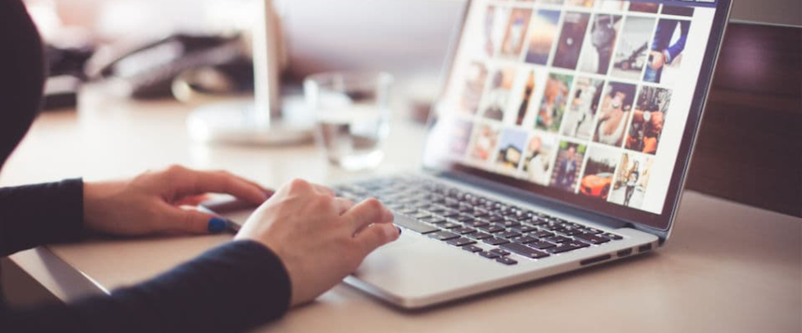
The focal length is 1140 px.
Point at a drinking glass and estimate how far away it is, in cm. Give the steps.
Pixel: (351, 115)
Endpoints: (341, 71), (362, 169)
Apparent size = √((362 - 341)² + (169 - 71)²) = 100 px
Physical size ≈ 9.7 cm
Distance from the camera = focal length · physical size / apparent size = 1140 · 9.7 / 100 = 110.6 cm
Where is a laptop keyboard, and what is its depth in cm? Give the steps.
Pixel: (476, 220)
Endpoints: (334, 188), (618, 239)
Apparent size = √((618 - 334)² + (239 - 188)²) = 289 px
Physical size ≈ 21.6 cm
Distance from the camera = focal length · physical size / apparent size = 1140 · 21.6 / 289 = 85.2 cm
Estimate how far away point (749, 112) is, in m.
0.934
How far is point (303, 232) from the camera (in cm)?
76.2
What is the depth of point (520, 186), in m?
0.926
